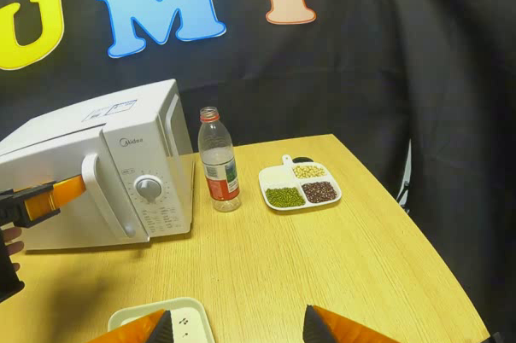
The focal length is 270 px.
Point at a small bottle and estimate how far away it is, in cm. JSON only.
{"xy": [214, 138], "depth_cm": 45.5}
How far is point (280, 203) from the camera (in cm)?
52.4
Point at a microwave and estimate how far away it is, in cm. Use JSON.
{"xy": [112, 138], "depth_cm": 35.6}
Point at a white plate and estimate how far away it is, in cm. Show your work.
Location: (275, 177)
Edges: (259, 186), (332, 176)
Size in pixels = sqrt((332 - 259)^2 + (186 - 176)^2) = 74 px
True size ≈ 16.0 cm
Depth = focal length * true size / size in pixels = 270 * 16.0 / 74 = 58.4 cm
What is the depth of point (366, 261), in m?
0.391
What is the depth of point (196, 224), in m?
0.530
